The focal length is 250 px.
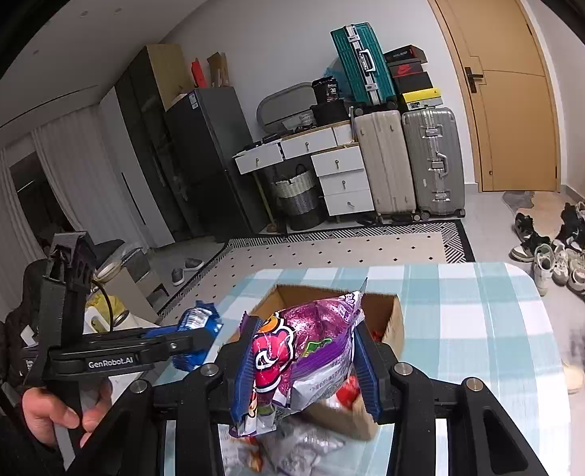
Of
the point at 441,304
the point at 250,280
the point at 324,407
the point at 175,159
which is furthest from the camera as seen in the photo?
the point at 175,159

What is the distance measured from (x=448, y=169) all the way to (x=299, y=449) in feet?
5.994

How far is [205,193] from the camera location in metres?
2.475

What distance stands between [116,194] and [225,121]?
2246 millimetres

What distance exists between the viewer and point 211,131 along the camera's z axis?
2054mm

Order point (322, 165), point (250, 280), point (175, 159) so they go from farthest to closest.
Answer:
point (175, 159) > point (322, 165) > point (250, 280)

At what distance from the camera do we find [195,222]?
9.443 ft

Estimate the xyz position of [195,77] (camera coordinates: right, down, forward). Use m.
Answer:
(-1.060, -1.766, 2.111)

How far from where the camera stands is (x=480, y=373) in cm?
24.0

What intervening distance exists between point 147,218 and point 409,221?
133.52 inches

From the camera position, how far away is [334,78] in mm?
1591

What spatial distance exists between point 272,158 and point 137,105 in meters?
2.075

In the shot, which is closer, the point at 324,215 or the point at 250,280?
the point at 250,280

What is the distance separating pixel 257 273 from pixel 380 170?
4.534 feet

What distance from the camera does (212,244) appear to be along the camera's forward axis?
8.839 ft

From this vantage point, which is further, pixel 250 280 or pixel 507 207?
pixel 507 207

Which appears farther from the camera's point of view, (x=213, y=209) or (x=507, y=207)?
(x=213, y=209)

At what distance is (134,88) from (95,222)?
1950mm

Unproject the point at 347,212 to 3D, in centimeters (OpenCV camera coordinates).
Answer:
(45.6, -22.0, 201.8)

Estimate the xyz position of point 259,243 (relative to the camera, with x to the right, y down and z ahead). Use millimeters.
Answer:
(-304, 44, 2266)

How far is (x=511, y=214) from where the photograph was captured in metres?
1.355

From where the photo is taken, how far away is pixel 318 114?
69.45 inches

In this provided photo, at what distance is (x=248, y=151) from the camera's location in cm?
205.3
